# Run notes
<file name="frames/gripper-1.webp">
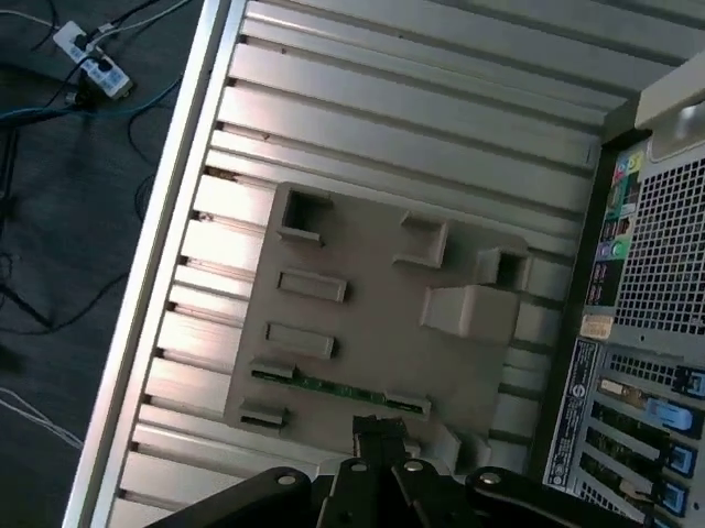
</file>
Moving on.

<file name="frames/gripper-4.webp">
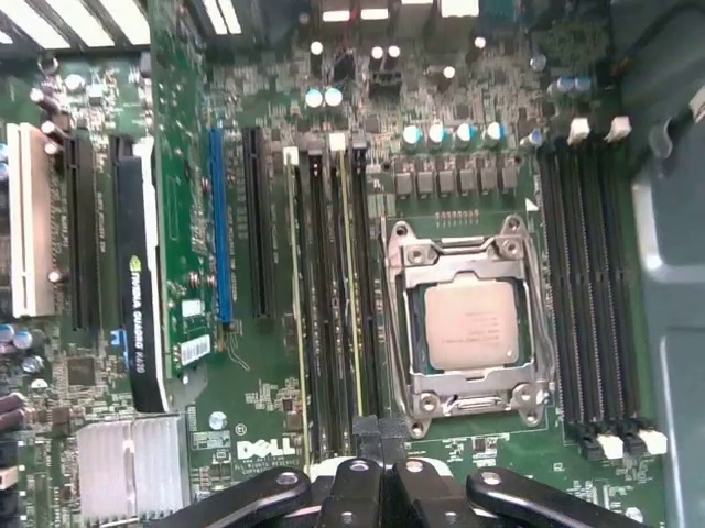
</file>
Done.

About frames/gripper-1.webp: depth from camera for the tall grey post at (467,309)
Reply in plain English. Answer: Approximately 8.9 inches.
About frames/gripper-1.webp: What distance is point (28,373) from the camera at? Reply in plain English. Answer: Its depth is about 46.1 inches.
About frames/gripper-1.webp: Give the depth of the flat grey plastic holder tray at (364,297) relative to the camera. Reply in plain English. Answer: 14.2 inches or so.
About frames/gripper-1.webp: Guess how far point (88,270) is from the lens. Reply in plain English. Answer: Depth: 46.6 inches.
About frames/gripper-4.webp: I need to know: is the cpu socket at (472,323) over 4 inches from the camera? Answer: Yes
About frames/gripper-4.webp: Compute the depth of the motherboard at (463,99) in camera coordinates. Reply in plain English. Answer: That's 8.6 inches.
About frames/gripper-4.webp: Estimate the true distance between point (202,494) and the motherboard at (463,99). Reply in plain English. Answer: ~9.0 inches
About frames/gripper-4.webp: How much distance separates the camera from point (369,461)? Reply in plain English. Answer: Roughly 4.7 inches from the viewpoint.
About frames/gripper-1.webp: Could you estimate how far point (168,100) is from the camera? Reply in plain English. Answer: Around 47.8 inches.
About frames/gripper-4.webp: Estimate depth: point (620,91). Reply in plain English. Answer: About 8.7 inches from the camera.
